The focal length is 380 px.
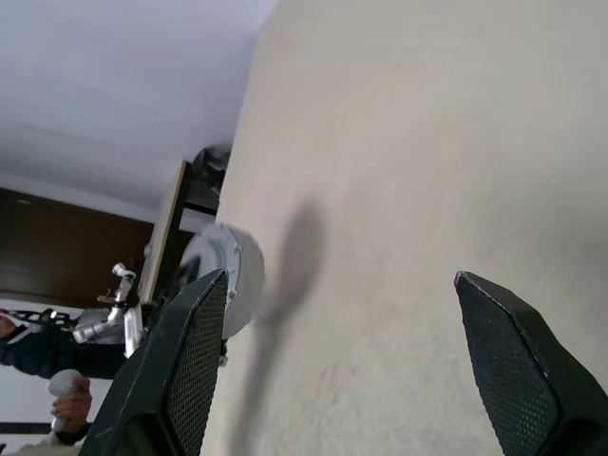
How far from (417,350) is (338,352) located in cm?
6.8

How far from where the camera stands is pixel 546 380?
6.5 cm

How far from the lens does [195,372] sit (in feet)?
0.238

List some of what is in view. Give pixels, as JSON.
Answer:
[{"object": "housing", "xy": [247, 279]}]

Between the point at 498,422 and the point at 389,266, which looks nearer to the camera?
the point at 498,422

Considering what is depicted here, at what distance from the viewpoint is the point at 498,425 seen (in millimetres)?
80

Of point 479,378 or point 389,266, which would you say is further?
point 389,266

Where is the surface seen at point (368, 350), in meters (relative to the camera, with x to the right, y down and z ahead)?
(0.039, 0.070, 0.213)

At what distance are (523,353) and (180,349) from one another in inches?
2.53

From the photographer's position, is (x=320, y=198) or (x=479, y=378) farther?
(x=320, y=198)

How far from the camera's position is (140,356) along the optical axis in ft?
0.220

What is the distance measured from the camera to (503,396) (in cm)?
7.9

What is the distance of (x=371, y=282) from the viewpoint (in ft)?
0.734

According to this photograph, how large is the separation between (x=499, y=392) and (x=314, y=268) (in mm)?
208

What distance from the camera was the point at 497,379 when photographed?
81mm

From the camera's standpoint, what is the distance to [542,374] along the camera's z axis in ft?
0.217

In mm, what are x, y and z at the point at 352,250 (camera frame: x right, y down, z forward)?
(35, 15, 249)

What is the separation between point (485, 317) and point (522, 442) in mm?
25
